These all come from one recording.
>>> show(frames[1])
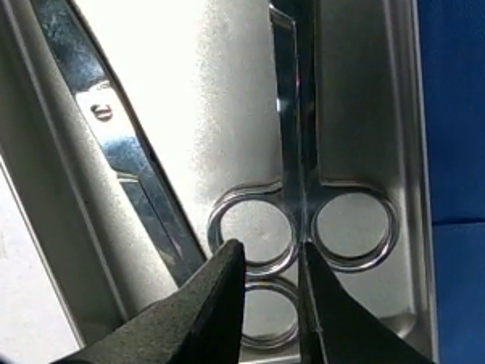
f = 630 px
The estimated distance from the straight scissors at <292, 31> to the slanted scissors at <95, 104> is 51 mm.
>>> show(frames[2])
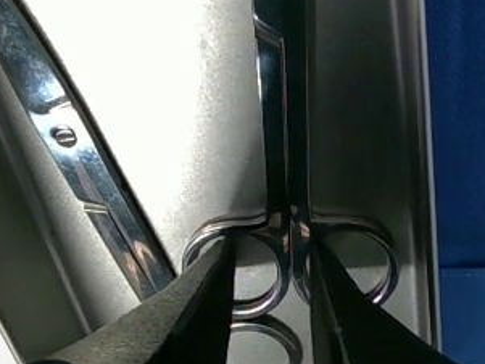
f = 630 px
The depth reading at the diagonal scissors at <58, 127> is 138 mm.
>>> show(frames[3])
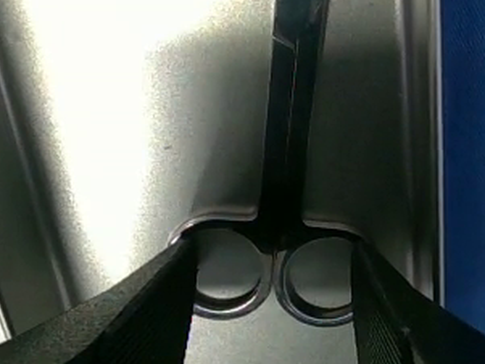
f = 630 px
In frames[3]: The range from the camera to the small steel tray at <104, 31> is 134 mm.
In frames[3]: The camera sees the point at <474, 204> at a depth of 144 mm.
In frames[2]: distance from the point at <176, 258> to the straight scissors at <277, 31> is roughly 63 mm
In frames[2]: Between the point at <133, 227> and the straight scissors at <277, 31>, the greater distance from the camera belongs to the point at <133, 227>.
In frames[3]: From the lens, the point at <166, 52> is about 135 mm away.
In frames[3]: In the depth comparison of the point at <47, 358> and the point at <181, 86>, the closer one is the point at <47, 358>.
